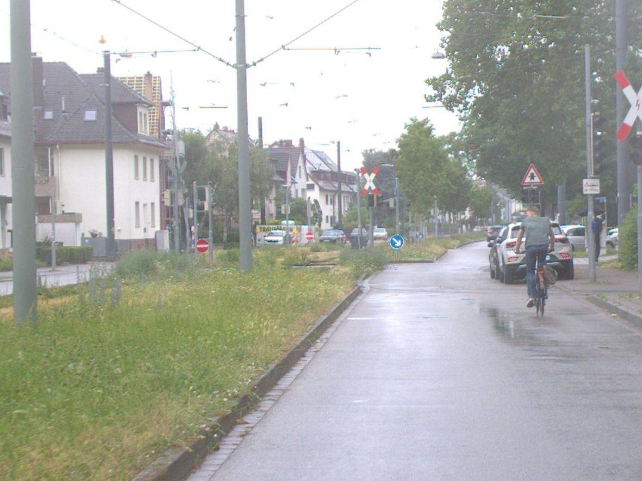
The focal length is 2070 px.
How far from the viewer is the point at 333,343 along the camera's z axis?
25.6 m

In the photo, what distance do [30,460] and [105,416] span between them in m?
1.61

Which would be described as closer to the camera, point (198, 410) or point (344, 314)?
point (198, 410)

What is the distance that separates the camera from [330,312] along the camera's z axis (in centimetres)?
3085

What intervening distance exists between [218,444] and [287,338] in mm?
8682

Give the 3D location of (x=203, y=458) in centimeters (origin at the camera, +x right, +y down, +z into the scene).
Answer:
(-71, 132, 1259)

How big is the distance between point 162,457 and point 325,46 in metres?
38.3

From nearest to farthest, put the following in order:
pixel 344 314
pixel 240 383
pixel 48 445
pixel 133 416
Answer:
pixel 48 445 → pixel 133 416 → pixel 240 383 → pixel 344 314

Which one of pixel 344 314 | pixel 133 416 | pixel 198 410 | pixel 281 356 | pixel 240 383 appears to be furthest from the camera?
pixel 344 314

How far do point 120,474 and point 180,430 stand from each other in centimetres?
215

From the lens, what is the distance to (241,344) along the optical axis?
20205mm

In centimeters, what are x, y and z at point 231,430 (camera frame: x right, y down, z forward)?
(-61, 128, 1411)

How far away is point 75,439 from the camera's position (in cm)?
1222

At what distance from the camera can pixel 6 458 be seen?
1043 cm

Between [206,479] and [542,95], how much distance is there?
6426 cm

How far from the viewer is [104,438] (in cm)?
1196

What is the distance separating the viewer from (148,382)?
1513cm

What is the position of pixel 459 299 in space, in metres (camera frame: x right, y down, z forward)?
(2.59, 1.11, 38.80)

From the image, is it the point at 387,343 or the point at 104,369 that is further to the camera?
the point at 387,343

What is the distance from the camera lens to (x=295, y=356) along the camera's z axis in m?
21.0

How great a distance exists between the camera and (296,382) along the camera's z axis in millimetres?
19731

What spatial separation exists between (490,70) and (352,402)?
5868cm

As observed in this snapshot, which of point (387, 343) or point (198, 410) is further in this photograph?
point (387, 343)
